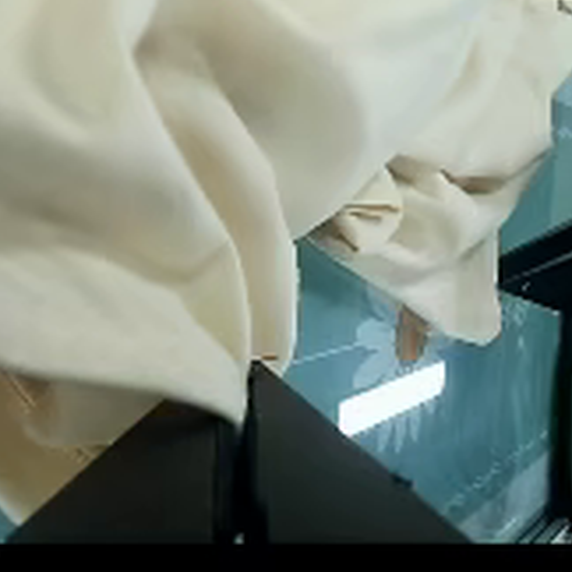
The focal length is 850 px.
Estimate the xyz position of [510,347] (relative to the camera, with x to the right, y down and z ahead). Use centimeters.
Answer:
(14.2, 3.9, 54.6)

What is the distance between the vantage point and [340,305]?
353 millimetres

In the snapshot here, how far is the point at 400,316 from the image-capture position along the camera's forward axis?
40.4 centimetres

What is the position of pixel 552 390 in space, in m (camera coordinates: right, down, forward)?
(0.197, 0.077, 0.638)

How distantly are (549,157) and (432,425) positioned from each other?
0.211m

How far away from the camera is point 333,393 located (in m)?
0.358

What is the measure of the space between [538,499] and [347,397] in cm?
33.6

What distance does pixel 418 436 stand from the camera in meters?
0.439

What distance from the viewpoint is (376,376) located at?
38.9 cm

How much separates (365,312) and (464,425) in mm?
155

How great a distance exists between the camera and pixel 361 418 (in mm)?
384

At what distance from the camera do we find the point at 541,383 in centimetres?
61.3

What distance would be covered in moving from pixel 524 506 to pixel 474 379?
0.535 feet

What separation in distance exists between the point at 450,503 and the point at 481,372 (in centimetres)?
7.8

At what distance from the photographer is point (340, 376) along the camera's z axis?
362 millimetres

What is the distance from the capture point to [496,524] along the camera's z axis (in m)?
0.563

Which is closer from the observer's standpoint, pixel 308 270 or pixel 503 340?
pixel 308 270

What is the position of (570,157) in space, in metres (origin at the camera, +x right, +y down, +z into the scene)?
(0.198, -0.090, 0.597)

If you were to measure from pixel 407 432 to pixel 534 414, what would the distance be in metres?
0.214
